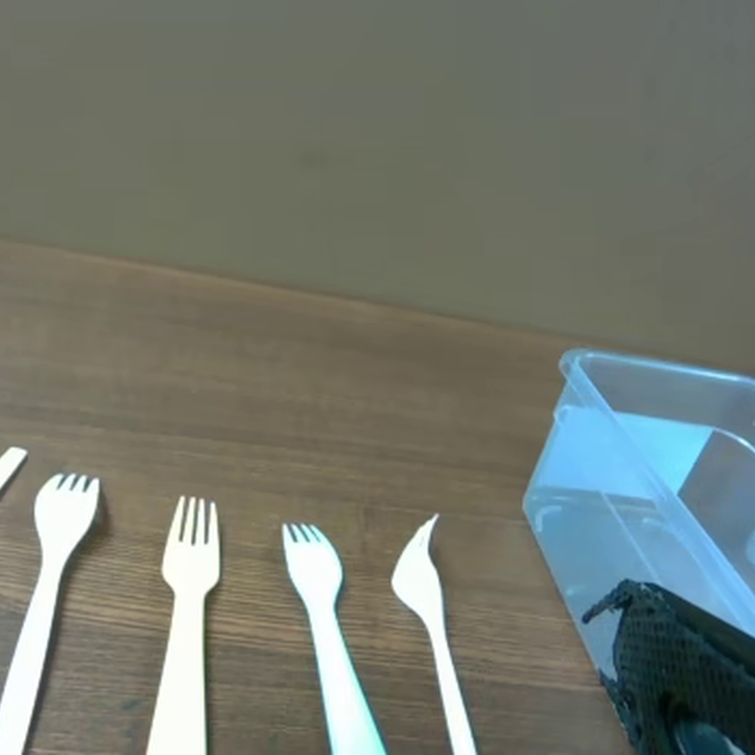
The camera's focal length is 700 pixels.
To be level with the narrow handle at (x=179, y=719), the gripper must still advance 10 centimeters.
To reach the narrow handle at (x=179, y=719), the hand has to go left.
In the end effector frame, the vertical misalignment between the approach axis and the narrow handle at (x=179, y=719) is 16 centimeters down.
